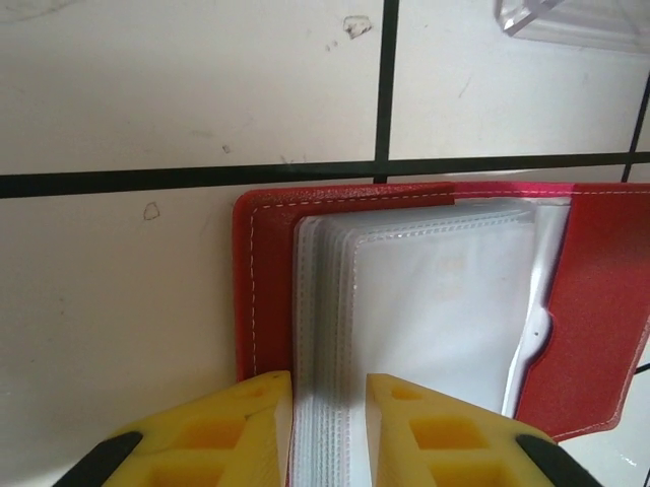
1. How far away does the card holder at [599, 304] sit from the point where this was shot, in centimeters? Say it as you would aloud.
fourteen centimetres
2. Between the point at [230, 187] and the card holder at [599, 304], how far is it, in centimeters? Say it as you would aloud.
thirteen centimetres
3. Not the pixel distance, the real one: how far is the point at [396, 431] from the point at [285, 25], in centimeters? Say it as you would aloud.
eight centimetres
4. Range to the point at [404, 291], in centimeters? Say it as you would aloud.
nine centimetres
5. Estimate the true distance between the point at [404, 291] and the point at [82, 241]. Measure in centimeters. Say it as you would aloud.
seven centimetres
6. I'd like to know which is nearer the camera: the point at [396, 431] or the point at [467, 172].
the point at [396, 431]
